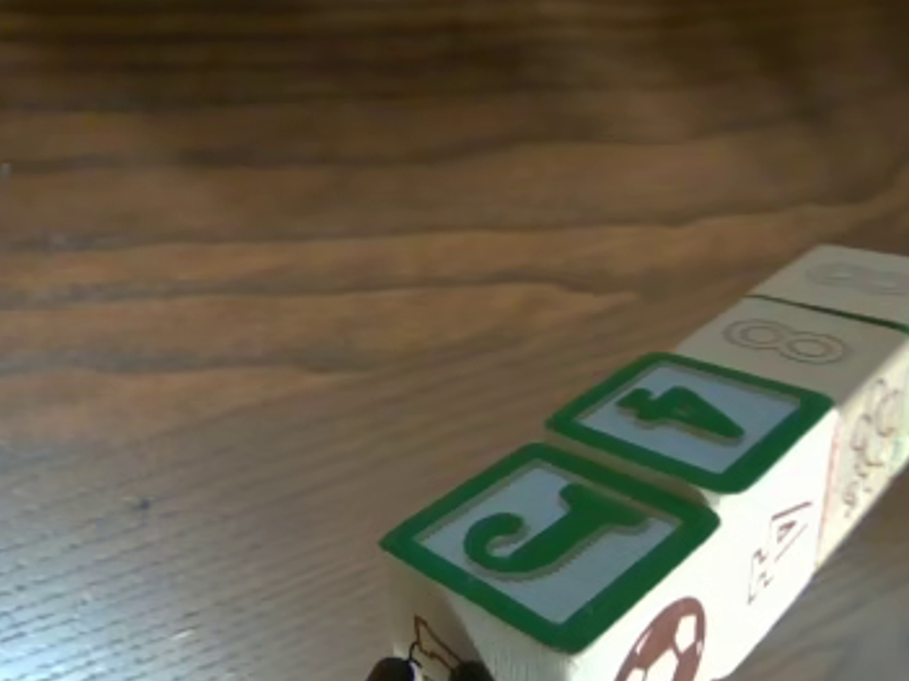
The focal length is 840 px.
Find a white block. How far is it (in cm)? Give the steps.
Pixel: (817, 350)
Endpoints: (767, 302), (888, 479)
Apparent span = √((888 − 767)² + (479 − 302)²) = 214 px
Physical span ≈ 3.4 cm
Depth = focal length × physical span ÷ apparent span = 840 × 3.4 ÷ 214 = 13.3 cm
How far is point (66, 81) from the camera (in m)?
0.177
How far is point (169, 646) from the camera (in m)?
0.208
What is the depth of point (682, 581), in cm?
9.2
